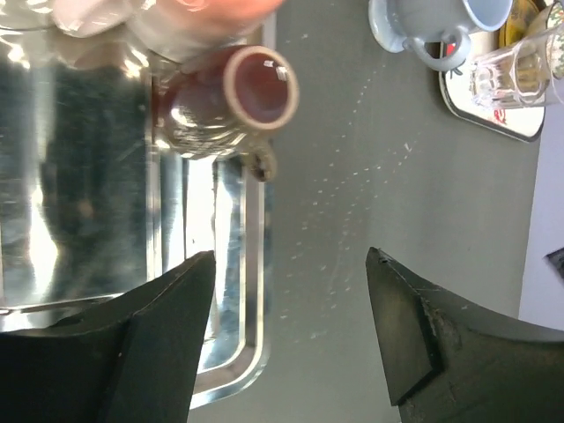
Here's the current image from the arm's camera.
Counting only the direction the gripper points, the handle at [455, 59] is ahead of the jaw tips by 19 cm.
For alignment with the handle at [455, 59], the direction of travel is right.
